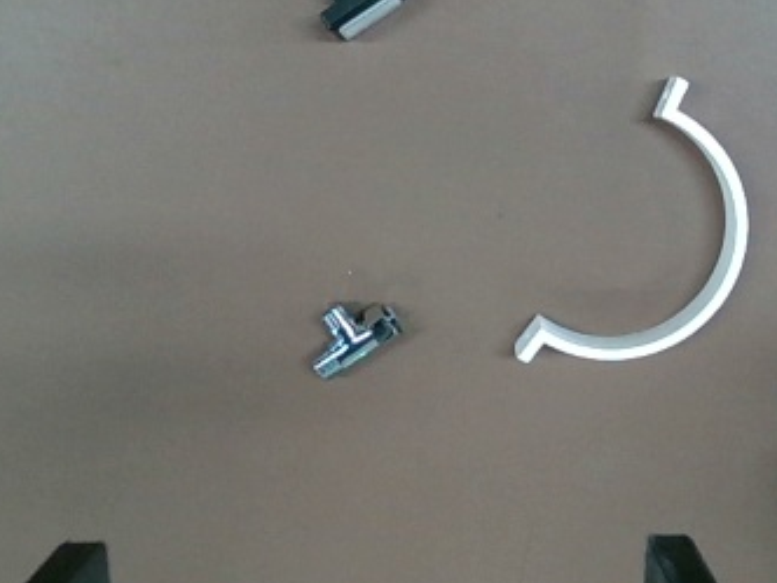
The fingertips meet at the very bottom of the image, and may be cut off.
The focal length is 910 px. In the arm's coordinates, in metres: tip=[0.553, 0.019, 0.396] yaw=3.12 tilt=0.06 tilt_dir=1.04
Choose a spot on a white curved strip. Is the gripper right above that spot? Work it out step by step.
White curved strip: pixel (607, 347)
Where the gripper would land: (444, 223)
Offset right in the image ~ 0.099 m
Offset up in the image ~ -0.076 m
Image right, in the arm's axes = (cos(yaw), sin(yaw)) = (cos(3.12), sin(3.12)) = (-1.000, 0.022)
Image up, in the arm's axes = (-sin(yaw), cos(yaw)) = (-0.022, -1.000)
Move = offset right * image right + offset up * image up = 0.099 * (-1.000, 0.022) + (-0.076) * (-0.022, -1.000) = (-0.097, 0.078) m
Goal = tip + move = (0.553, 0.019) + (-0.097, 0.078) = (0.456, 0.097) m
Length of the move = sqrt((-0.097)**2 + 0.078**2) = 0.124 m
Lined up (within 0.02 m)? 0.124 >= 0.02, so no
